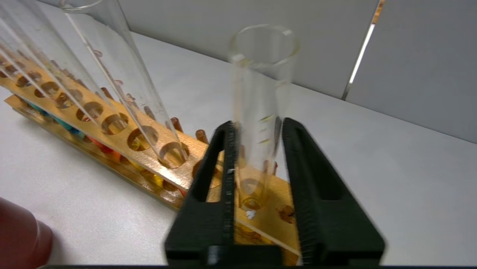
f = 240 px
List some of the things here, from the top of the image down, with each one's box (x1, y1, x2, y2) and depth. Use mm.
- wooden test tube rack: [0, 74, 300, 265], 136 mm
- red cup: [0, 198, 53, 269], 186 mm

